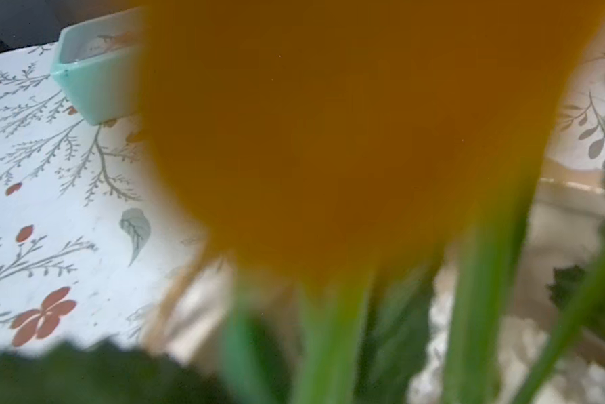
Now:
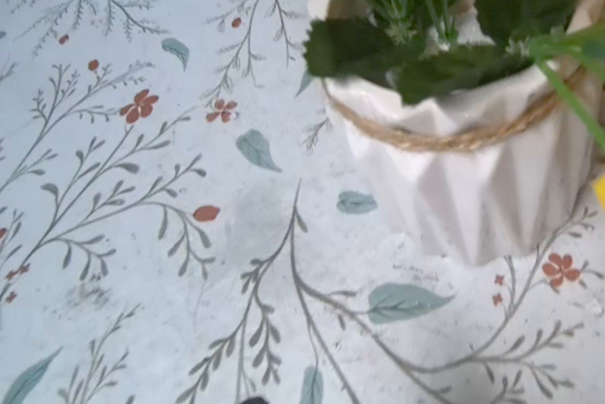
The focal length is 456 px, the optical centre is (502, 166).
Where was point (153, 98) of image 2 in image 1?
[67, 306]
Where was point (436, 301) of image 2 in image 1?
out of view
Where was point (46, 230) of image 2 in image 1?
out of view
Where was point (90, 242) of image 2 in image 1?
out of view
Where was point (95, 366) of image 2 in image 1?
out of view
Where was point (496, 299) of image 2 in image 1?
out of view
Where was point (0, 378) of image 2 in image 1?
out of view
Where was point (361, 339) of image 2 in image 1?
out of view
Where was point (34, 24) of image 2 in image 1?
out of view
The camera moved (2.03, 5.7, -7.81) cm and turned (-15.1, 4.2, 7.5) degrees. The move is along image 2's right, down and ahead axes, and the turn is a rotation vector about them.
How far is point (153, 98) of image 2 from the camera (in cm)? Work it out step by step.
In image 1: (67, 306)
Lens distortion: small, but non-square pixels can throw off triangulation
Depth by eye ≈ 23.9 cm
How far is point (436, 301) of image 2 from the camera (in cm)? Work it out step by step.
In image 1: out of view, so can't triangulate
Depth by eye ≈ 16.8 cm
